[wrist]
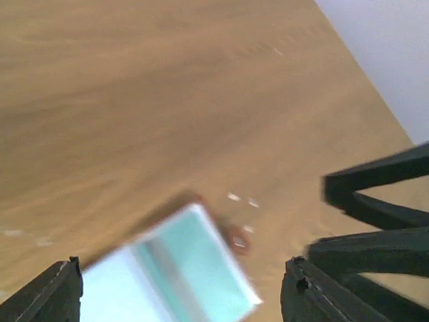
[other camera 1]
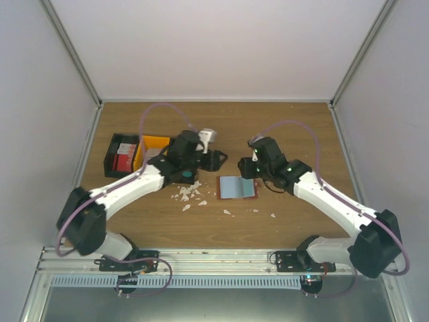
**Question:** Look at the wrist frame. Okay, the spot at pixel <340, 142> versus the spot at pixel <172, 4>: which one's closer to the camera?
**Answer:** Should be the spot at pixel <172, 4>.

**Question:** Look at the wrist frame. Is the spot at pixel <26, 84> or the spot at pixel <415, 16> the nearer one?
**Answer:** The spot at pixel <26, 84> is nearer the lens.

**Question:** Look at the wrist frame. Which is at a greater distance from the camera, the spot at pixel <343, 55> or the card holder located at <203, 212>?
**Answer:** The spot at pixel <343, 55>.

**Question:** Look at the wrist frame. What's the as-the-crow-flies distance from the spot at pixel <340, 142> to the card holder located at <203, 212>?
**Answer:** Close to 24.2 centimeters.

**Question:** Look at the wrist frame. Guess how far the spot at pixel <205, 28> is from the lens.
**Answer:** Somewhere near 42.5 centimeters.

